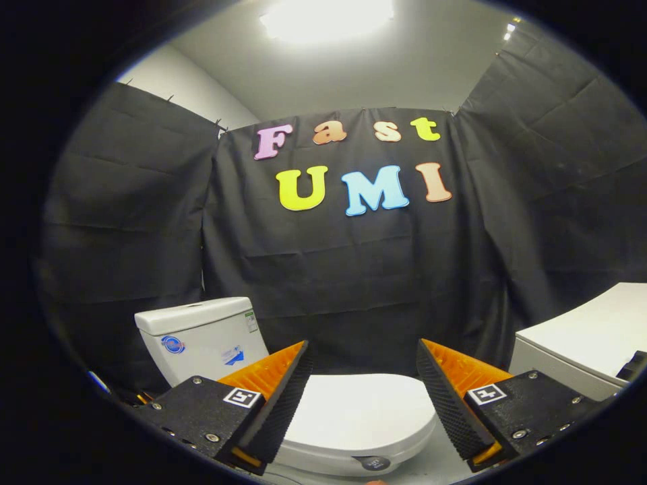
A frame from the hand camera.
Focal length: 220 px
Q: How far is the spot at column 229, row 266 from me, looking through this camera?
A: 118.0 cm
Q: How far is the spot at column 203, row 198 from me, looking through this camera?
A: 127.5 cm
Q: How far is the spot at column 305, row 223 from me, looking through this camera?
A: 124.6 cm
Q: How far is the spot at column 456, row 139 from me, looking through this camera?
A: 123.5 cm
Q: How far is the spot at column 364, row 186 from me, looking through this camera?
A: 128.5 cm
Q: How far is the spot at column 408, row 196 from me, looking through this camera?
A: 121.8 cm
